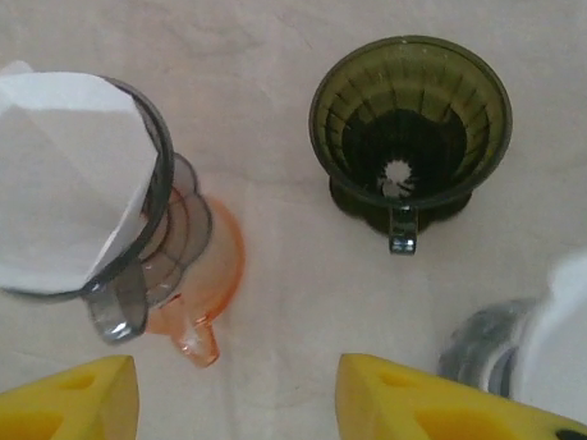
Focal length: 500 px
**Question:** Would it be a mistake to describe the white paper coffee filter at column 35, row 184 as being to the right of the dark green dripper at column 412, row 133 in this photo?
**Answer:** Yes.

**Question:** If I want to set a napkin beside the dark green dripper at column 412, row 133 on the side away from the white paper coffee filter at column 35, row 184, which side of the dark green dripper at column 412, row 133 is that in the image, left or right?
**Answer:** Right.

